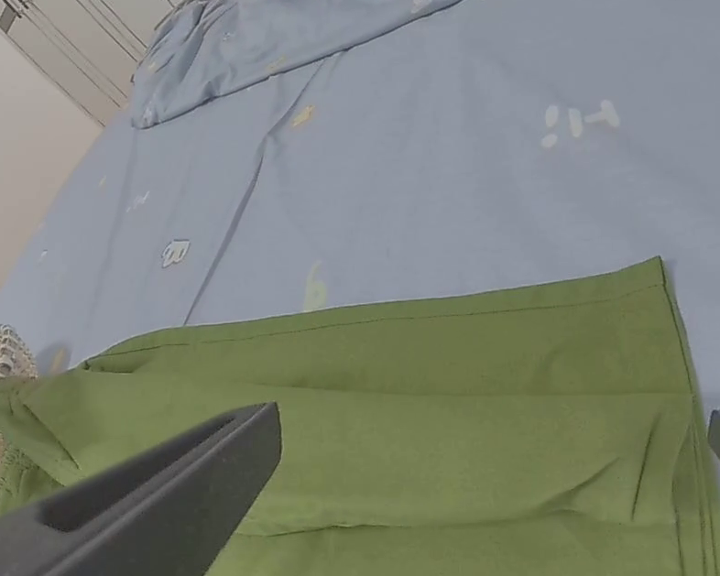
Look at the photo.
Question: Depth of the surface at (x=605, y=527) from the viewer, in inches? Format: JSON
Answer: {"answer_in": 6.0}

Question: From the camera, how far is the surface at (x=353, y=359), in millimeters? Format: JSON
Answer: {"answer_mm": 264}

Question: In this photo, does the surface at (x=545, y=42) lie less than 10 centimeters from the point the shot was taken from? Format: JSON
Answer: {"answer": false}

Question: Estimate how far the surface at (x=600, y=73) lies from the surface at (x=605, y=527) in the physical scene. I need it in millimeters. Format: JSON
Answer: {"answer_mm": 257}

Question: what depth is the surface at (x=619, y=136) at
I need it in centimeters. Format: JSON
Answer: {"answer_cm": 22.4}

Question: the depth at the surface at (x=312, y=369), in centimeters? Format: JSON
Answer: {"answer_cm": 27.8}

